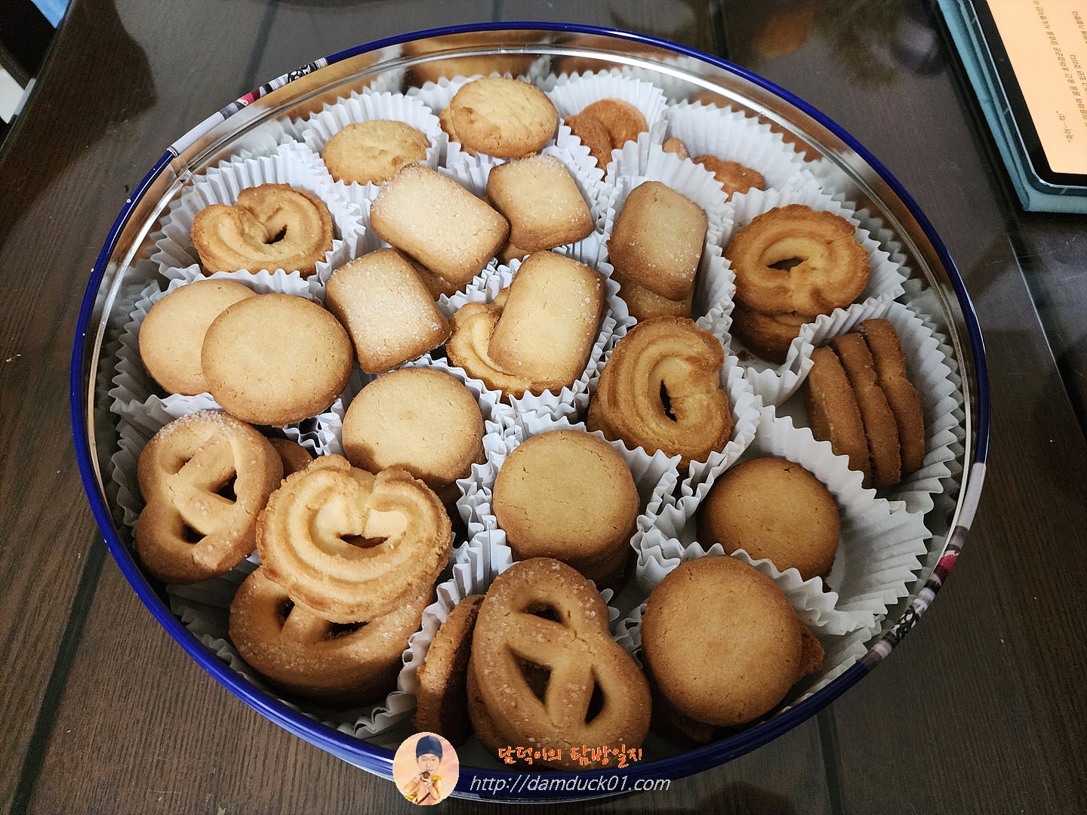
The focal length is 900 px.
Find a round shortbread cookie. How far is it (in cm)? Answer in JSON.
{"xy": [720, 640], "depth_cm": 22.4}
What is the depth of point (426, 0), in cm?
37.5
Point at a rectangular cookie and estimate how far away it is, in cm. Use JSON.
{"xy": [438, 222], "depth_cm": 28.9}
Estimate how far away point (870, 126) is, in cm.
34.8
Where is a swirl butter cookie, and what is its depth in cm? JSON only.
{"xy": [264, 232], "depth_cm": 29.7}
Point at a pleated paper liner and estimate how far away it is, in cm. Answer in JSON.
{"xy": [857, 553], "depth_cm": 26.9}
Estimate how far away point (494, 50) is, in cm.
33.2
